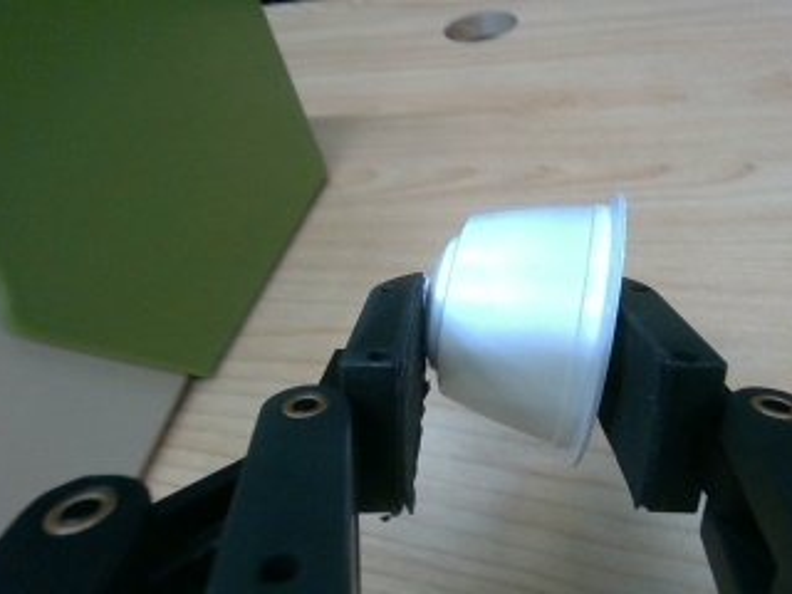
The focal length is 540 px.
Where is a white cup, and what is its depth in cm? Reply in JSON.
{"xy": [523, 290], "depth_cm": 8.8}
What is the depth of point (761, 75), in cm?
26.4
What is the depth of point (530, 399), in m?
0.09
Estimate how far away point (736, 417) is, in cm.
6.7
